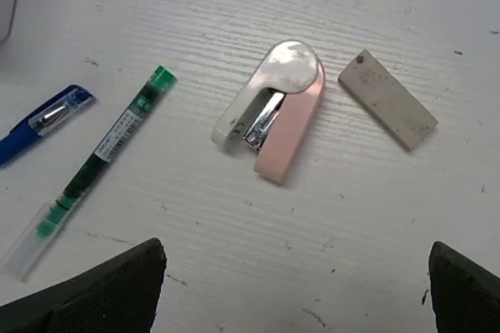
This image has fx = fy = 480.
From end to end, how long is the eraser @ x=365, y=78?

approximately 5.4 centimetres

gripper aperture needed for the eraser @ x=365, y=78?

approximately 2.2 centimetres

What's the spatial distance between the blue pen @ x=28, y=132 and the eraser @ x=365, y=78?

approximately 18.1 centimetres

